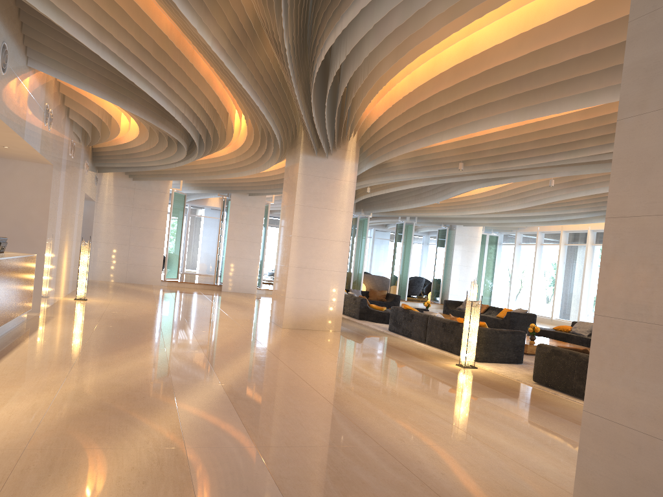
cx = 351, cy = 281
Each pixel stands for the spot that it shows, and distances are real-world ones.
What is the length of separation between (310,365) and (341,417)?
8.35 feet

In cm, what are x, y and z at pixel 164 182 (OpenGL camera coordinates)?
(-651, 346, -1995)

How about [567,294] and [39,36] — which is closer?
[39,36]

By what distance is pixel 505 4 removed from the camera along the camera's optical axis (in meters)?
5.65

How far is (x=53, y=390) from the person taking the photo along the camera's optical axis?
5173mm

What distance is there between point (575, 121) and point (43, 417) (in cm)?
768

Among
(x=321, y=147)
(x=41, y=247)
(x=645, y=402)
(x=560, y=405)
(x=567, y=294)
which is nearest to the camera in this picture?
(x=645, y=402)

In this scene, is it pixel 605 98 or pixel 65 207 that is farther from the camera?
pixel 65 207

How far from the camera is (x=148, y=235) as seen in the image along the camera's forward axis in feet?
65.3

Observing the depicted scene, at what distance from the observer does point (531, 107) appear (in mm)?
7344

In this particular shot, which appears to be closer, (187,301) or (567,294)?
(187,301)

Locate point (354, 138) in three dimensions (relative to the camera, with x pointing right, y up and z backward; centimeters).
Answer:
(6, 296, -1184)

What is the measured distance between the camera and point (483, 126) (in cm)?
814

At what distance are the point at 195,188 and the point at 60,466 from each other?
61.5 ft

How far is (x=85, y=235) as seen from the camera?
1868 cm

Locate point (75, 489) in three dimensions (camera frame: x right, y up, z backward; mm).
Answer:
(-1536, -1158, -3196)

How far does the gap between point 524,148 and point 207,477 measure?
813 centimetres

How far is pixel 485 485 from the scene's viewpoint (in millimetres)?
3926

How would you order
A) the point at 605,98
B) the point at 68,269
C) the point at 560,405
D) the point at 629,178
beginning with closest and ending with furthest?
the point at 629,178
the point at 605,98
the point at 560,405
the point at 68,269

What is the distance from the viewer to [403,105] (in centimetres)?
884

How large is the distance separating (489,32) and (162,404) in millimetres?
5119

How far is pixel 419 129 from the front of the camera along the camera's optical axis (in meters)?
9.47

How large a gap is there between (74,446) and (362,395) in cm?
314
